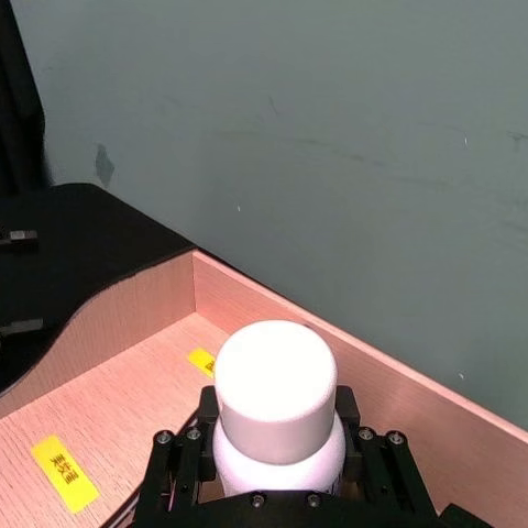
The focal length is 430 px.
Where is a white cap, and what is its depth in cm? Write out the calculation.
Location: (275, 374)
Edge pixels: (275, 320), (275, 463)
Apparent size = 463 - 320 = 143 px
Physical size ~ 4.1 cm
Depth = focal length * physical size / apparent size = 430 * 4.1 / 143 = 12.3 cm
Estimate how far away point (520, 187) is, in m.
0.29
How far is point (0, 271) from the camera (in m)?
0.54
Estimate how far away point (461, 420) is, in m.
0.20
